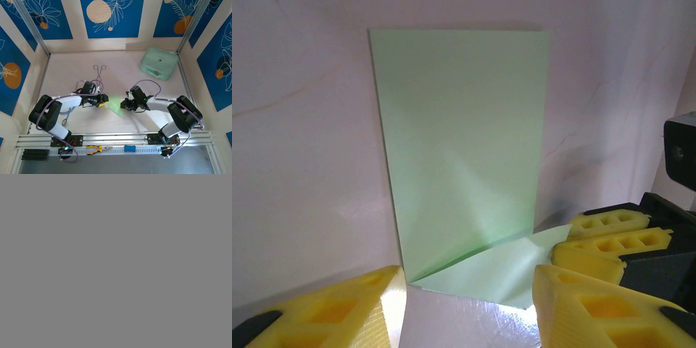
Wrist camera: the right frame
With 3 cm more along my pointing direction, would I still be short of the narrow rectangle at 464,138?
yes
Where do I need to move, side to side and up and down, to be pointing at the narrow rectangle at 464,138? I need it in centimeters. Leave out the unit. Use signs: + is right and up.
-0.2, +3.1
